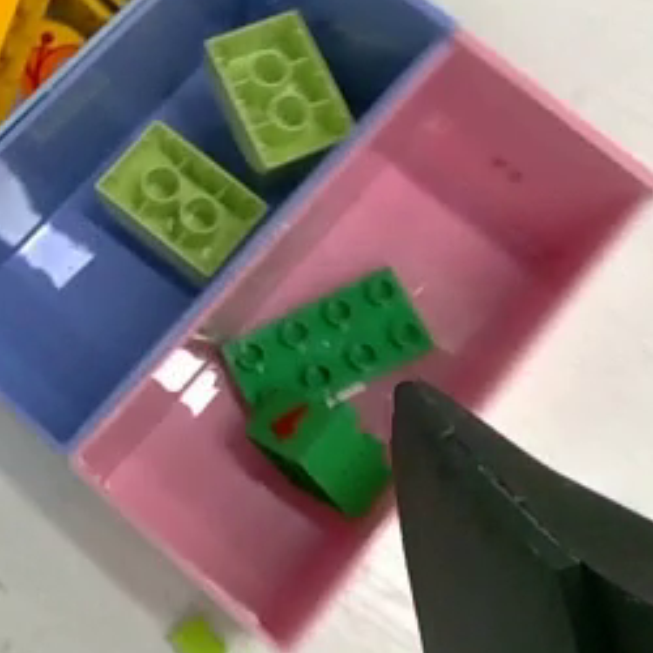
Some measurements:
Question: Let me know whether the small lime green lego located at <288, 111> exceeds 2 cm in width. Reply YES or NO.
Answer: YES

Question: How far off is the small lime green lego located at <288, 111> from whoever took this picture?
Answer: 32.9 cm

